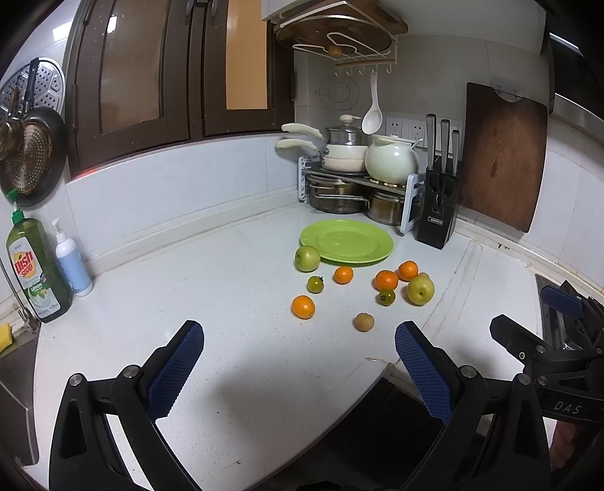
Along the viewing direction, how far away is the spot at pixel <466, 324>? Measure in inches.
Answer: About 12.1 in
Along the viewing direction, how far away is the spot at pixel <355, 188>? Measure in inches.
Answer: About 27.1 in
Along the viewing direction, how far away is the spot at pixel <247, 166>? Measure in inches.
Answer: About 25.8 in
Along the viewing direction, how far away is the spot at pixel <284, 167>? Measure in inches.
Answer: About 29.5 in
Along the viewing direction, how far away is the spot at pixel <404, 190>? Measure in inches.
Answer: About 21.7 in
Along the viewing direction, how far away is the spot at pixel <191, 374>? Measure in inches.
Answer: About 9.9 in
